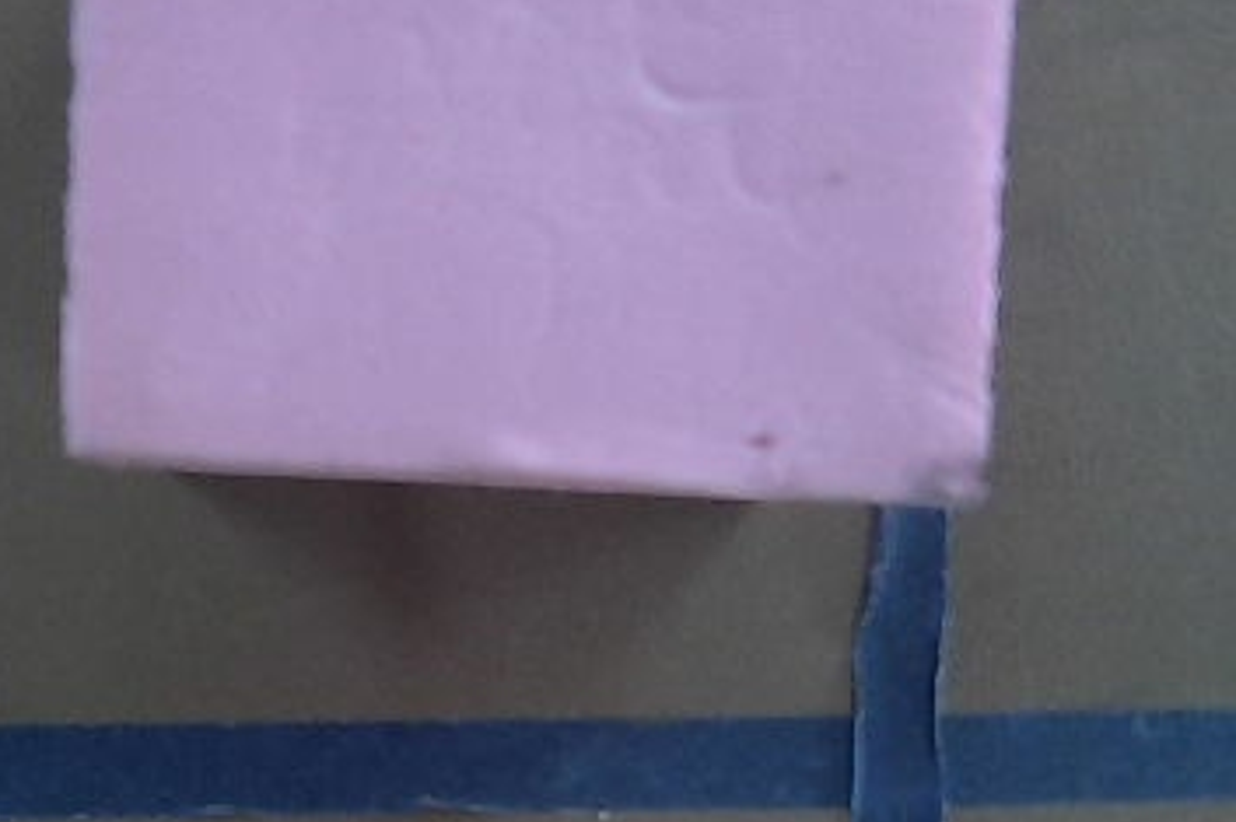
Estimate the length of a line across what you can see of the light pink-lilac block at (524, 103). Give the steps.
Physical span: about 6.1 cm
Edge pixels: (77, 89), (1004, 118)
Span in the image = sqrt((1004 - 77)^2 + (118 - 89)^2) = 927 px
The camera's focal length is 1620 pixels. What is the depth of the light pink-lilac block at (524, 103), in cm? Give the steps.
Distance = focal length * physical span / span in the image = 1620 * 6.1 / 927 = 10.7 cm
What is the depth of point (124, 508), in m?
0.166
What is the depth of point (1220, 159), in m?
0.169
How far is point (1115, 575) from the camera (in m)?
0.171
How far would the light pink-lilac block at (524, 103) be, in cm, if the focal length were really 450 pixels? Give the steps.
Distance = focal length * physical span / span in the image = 450 * 6.1 / 927 = 3.0 cm
